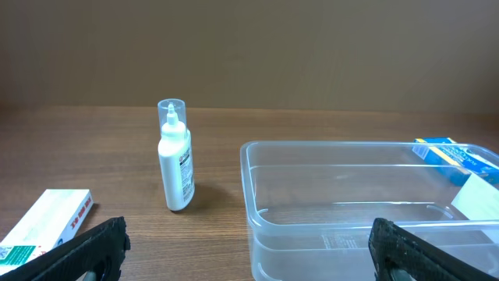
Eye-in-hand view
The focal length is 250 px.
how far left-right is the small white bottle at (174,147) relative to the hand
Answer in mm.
86 millimetres to the left.
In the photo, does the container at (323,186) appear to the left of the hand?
No.
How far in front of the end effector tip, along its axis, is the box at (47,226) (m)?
0.129 metres.
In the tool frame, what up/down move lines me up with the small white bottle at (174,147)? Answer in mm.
59 millimetres down.
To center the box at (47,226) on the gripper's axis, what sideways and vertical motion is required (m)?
0.217 metres to the left, 0.128 metres down.
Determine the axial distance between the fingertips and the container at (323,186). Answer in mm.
206 millimetres.
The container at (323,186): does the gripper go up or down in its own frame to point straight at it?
Down.
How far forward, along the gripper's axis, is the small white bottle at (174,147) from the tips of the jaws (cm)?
18.2 centimetres.
